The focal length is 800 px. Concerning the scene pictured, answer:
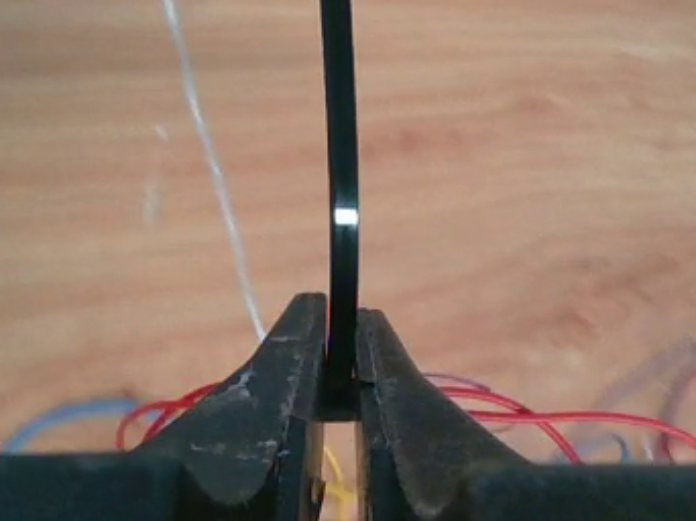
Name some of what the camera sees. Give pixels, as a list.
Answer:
- zip tie (332, 31)

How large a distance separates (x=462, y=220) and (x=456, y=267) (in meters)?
0.02

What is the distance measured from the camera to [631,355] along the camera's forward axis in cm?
34.2

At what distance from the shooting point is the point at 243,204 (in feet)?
0.85

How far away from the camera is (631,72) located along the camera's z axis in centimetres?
35.1

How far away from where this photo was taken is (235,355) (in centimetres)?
25.7

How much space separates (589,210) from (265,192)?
0.15 meters

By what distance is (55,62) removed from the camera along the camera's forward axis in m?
0.23

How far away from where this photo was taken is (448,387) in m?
0.30

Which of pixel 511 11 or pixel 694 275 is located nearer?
pixel 511 11

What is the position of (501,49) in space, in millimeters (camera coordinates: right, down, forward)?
(62, -85, 316)

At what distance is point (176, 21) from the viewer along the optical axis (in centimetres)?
25.1

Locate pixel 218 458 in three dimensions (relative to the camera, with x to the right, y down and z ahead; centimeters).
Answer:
(-1.3, 1.9, 7.8)

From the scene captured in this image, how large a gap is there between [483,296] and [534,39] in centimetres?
10.9

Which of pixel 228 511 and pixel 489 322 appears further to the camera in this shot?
pixel 489 322

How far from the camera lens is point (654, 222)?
1.161 ft

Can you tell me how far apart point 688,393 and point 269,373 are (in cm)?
30.5

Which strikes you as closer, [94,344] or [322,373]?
[322,373]
